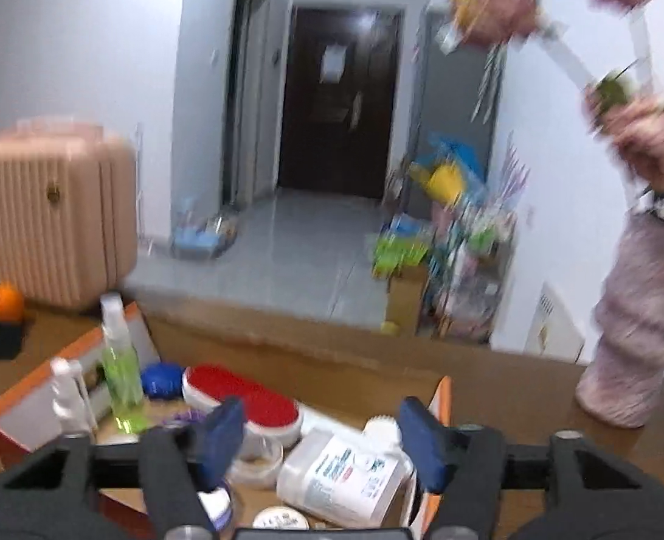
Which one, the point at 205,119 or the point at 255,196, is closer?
the point at 205,119

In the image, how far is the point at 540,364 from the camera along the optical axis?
1.847 ft

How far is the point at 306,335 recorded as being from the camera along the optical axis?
584 millimetres

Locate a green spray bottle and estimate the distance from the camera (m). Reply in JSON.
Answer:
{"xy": [120, 371], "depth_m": 0.344}

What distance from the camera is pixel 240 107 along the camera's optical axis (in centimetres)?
372.3

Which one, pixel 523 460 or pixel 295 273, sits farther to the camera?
pixel 295 273

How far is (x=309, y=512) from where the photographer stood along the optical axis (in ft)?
0.992

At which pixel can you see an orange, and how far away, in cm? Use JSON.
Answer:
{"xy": [2, 302], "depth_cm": 48.0}

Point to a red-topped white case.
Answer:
(241, 399)

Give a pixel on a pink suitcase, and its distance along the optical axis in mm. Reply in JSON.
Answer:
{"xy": [43, 225], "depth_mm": 505}

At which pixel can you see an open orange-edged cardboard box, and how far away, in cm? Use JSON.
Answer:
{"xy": [19, 402], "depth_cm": 29.0}

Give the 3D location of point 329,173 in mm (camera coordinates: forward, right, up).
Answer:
(4805, -28, 1042)

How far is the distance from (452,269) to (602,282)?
1114 millimetres

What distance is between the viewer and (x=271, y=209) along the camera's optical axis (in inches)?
168.41

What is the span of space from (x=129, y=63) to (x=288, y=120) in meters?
2.350

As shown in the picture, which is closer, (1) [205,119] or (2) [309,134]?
(1) [205,119]

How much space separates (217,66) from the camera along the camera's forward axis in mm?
3084

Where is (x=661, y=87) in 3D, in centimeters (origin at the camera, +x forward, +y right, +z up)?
(70.8, 69.2, 39.7)

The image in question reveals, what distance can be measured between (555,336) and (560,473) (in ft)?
4.243

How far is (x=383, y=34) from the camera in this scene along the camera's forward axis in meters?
4.205

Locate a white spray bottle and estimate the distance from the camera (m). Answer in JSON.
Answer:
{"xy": [69, 399], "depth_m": 0.296}

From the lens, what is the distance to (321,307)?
2.427m

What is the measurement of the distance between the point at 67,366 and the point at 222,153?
3487 millimetres
